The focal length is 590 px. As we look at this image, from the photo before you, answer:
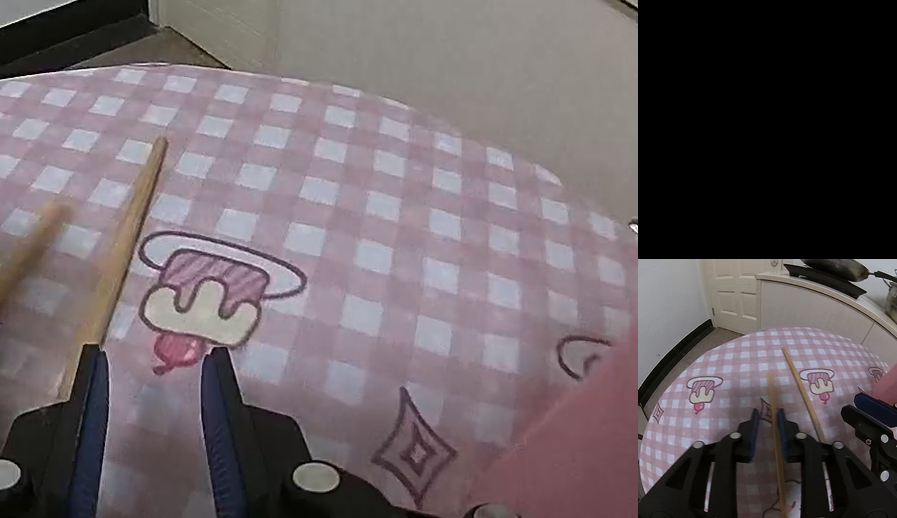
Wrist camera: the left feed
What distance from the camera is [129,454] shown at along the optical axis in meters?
0.145

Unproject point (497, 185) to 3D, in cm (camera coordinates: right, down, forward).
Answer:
(7.4, -2.8, 23.4)

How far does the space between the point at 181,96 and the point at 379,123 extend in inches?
3.38

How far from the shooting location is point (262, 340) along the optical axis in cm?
17.4

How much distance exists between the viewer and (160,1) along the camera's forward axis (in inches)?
60.77

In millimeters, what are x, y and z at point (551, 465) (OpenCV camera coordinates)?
(49, 41, 110)

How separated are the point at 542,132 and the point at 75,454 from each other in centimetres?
35.9

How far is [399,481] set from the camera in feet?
0.502

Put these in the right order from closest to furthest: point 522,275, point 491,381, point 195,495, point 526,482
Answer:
point 526,482
point 195,495
point 491,381
point 522,275

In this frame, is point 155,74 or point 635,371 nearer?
point 635,371

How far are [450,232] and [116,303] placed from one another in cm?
11.9

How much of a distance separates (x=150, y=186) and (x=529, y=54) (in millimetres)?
261

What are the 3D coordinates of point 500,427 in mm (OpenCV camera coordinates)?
(56, 49, 168)

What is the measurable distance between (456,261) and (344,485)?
13.2cm

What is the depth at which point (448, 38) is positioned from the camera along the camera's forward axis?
0.384 m

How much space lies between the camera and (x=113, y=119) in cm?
22.9

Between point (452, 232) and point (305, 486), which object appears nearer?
point (305, 486)

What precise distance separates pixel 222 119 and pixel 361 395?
5.06 inches

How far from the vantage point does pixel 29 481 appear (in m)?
0.070

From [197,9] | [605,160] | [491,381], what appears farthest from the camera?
[197,9]

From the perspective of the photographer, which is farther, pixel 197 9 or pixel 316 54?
pixel 197 9

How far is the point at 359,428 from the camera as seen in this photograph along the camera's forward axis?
16.1 cm

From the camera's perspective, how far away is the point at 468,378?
176 mm
